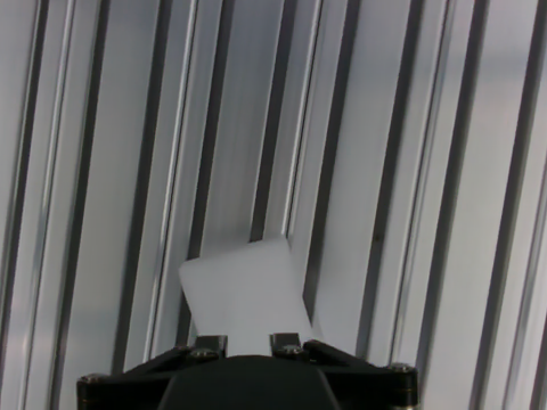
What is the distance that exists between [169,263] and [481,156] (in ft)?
0.71

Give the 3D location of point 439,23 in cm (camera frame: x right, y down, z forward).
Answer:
(10.5, -11.6, 33.6)

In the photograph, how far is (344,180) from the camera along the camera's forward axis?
340mm

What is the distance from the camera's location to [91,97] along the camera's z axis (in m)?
0.34

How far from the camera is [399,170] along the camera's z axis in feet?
1.11

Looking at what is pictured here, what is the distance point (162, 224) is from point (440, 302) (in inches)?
7.49

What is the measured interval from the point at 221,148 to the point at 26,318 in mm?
174

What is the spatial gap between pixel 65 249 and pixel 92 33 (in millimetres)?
143

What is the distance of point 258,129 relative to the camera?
13.29 inches

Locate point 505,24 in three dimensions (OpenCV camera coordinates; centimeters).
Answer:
(14.7, -11.5, 33.7)

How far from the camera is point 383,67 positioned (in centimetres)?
33.7

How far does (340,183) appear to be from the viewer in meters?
0.34

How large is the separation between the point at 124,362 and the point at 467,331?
0.750 ft

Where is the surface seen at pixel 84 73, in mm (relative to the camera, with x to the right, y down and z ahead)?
(-124, -86, 334)

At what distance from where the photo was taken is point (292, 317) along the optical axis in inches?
13.34

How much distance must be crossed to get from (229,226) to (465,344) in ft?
0.57

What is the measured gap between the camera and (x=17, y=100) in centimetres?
33.4

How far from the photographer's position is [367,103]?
0.34 m
